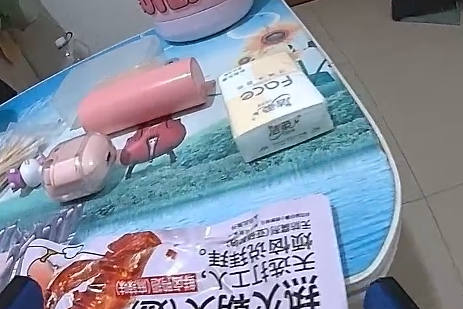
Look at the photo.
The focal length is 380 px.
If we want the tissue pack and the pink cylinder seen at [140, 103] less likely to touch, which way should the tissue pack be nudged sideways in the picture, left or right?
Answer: right
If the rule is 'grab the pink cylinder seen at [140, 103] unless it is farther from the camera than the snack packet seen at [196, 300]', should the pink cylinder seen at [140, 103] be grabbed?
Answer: no
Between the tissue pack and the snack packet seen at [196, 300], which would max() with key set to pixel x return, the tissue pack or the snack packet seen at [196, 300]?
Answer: the tissue pack
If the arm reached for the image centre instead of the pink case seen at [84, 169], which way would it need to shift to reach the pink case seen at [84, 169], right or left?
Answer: left
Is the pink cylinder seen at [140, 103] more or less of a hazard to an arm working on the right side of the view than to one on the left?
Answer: less
